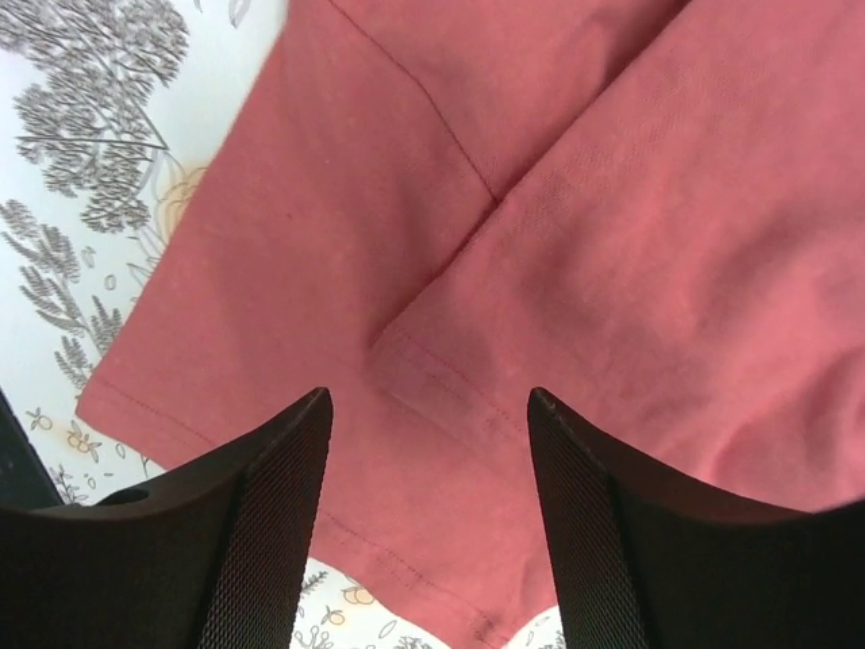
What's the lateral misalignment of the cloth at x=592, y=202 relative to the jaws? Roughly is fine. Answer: 5 cm right
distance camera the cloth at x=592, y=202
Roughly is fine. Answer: 16 cm
